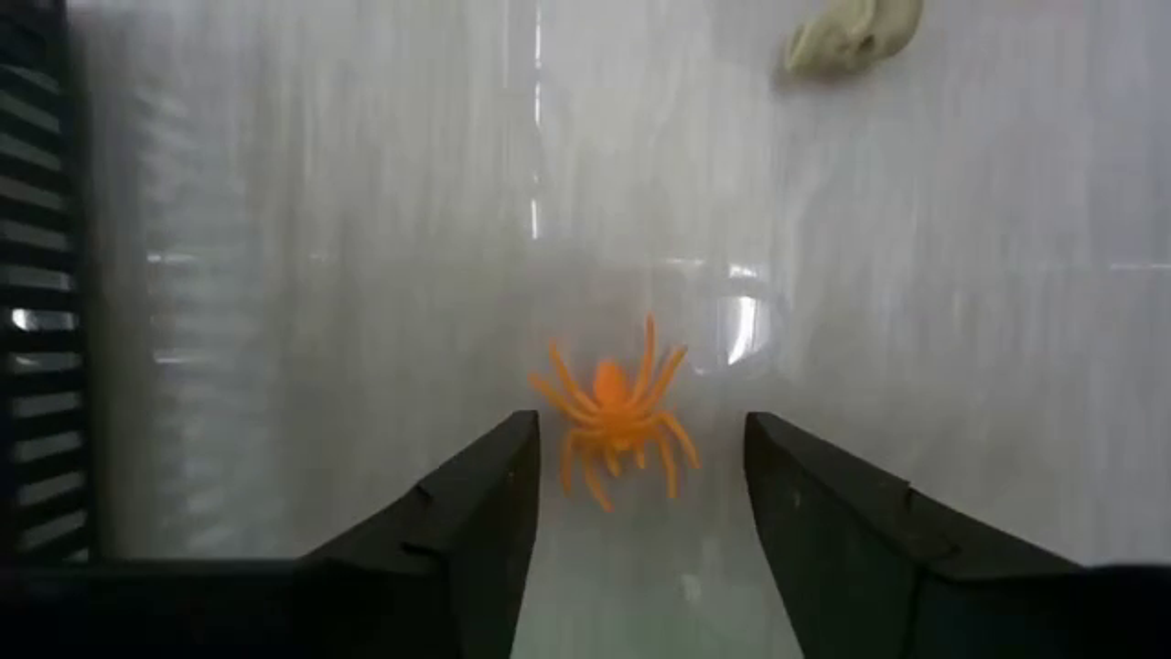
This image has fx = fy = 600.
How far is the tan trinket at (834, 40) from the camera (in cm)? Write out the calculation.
True span ≈ 2.0 cm
Opposite edges: (789, 40), (910, 40)
Span in pixels = 910 - 789 = 121 px
Depth = focal length × true span / span in pixels = 600 × 2.0 / 121 = 9.9 cm
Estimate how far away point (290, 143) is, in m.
0.111
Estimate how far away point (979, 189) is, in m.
0.108
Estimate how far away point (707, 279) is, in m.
0.109
